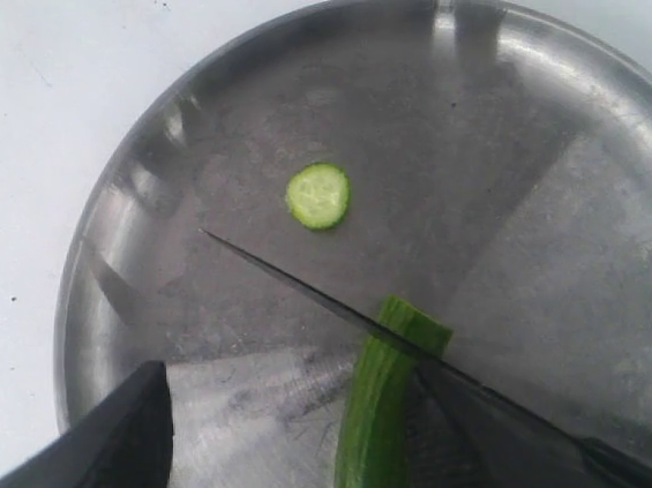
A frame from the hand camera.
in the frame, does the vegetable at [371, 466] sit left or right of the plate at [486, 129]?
left
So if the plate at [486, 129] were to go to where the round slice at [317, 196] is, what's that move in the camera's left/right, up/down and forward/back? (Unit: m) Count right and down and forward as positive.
(-0.066, +0.027, -0.012)
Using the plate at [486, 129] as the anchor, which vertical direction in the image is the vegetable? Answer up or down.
down
